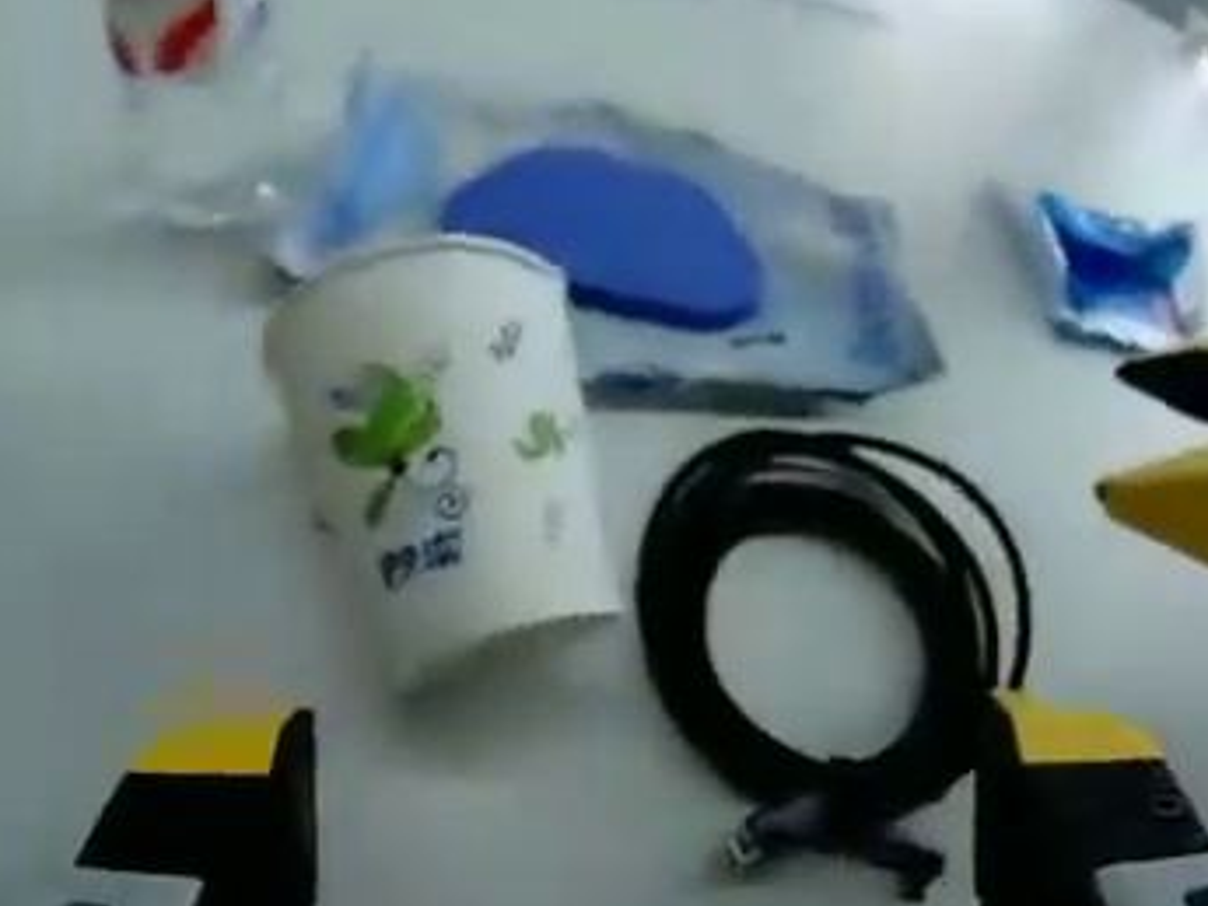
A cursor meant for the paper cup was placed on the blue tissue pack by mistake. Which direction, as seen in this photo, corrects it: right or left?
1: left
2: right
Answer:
1: left
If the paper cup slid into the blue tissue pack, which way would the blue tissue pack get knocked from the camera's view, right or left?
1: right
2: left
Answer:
1: right
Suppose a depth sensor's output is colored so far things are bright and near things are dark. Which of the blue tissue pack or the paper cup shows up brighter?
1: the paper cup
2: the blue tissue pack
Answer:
2: the blue tissue pack
